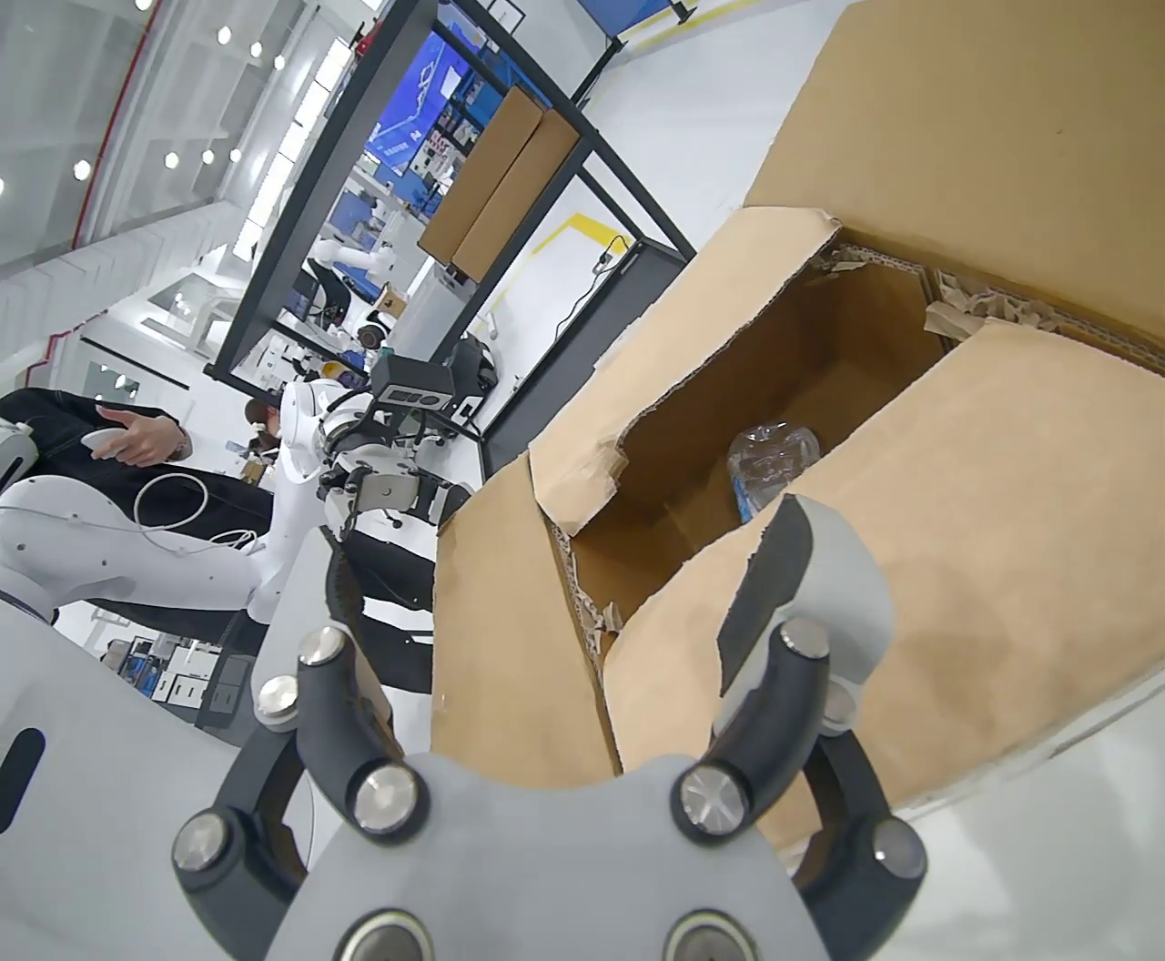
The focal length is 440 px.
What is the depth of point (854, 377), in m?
0.347
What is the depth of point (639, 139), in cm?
250.8
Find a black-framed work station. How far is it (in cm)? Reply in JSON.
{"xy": [644, 271], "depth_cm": 113.0}
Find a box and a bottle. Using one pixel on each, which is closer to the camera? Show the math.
Box: at (503, 138), depth ≈ 72.5 cm
Bottle: at (766, 455), depth ≈ 32.6 cm
Comparison: 32.6 < 72.5
Closer to the camera: bottle
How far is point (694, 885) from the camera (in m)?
0.048
